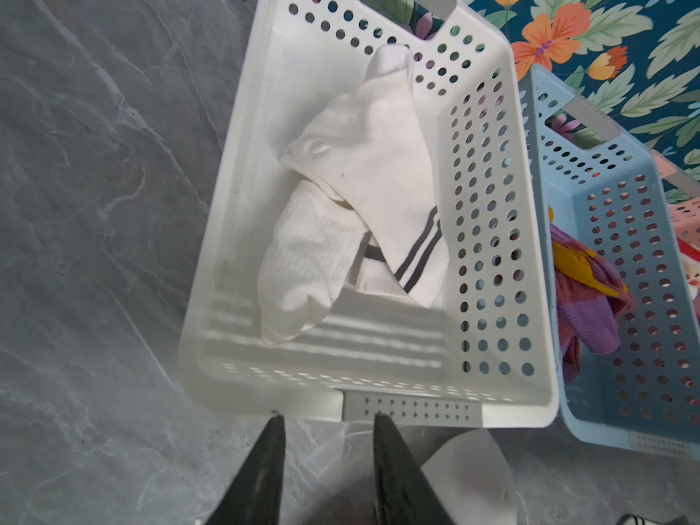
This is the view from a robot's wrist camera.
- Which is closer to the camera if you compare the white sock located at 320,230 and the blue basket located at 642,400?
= white sock
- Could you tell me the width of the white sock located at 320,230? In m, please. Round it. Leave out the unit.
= 0.05
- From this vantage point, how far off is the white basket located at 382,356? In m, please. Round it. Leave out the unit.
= 0.22
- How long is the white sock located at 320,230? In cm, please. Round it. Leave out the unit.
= 10
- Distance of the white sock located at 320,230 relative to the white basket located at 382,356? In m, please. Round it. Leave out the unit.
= 0.10
